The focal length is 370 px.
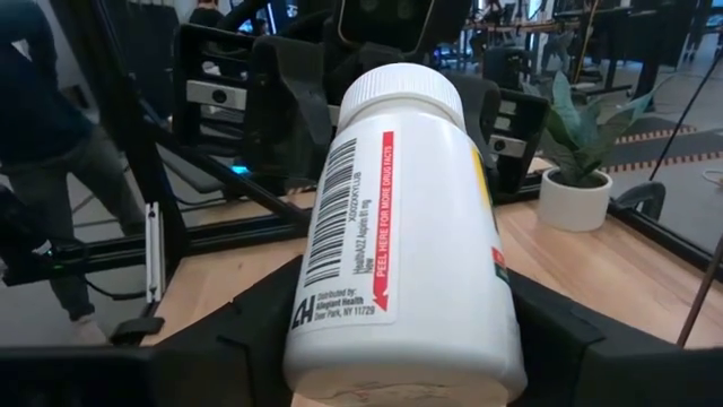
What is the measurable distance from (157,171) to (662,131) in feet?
12.91

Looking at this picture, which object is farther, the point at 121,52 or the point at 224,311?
the point at 121,52

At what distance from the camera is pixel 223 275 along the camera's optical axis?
22.23 inches

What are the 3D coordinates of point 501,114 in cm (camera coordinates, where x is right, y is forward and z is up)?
(7.7, 19.8, 5.0)

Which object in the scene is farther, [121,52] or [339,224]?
[121,52]

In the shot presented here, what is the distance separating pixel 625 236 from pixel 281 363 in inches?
25.00

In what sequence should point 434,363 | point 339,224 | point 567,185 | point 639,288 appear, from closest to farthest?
point 434,363 < point 339,224 < point 639,288 < point 567,185

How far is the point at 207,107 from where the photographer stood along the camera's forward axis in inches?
6.93

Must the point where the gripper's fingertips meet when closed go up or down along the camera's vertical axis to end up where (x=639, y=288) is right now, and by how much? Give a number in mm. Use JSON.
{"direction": "down", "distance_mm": 85}

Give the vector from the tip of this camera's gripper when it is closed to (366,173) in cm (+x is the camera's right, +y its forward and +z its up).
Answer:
(-0.9, -2.3, 2.6)

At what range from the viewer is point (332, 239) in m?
0.08

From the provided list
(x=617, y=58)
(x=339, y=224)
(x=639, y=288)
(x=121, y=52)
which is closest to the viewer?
(x=339, y=224)

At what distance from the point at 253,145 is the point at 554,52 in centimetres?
520.6

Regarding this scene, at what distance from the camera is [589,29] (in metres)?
4.01

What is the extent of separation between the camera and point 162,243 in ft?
1.87

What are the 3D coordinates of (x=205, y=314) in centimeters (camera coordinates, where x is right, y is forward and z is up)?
(-20.8, 49.1, -14.6)

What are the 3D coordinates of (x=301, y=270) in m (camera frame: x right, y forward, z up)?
(-0.013, 0.084, -0.015)

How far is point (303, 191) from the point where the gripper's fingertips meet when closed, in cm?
71.2

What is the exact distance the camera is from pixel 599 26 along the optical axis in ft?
13.15

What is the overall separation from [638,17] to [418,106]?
495.7 cm

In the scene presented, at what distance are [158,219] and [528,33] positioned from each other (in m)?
5.12

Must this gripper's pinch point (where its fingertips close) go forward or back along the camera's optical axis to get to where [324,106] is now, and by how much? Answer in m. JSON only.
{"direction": "forward", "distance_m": 0.022}

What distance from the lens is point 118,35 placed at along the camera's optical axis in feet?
1.59

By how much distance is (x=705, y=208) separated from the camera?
2.05 m

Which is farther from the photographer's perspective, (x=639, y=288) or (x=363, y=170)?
(x=639, y=288)

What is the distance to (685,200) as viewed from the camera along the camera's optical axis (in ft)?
7.03
